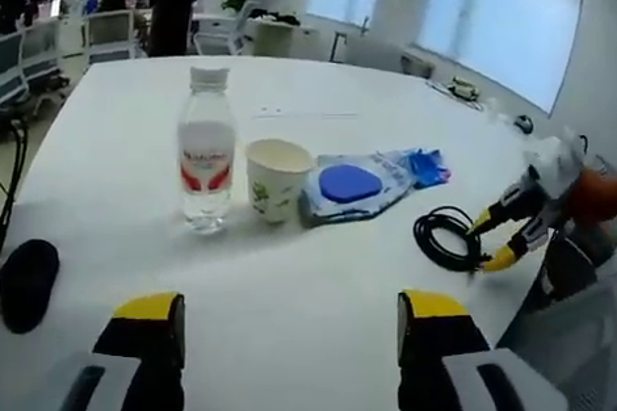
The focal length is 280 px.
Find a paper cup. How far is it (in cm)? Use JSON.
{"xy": [278, 163], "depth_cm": 30.0}
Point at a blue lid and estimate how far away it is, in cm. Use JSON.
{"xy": [343, 183], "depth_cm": 39.6}
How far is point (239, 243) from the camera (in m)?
0.28
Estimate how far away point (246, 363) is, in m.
0.18
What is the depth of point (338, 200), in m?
0.37
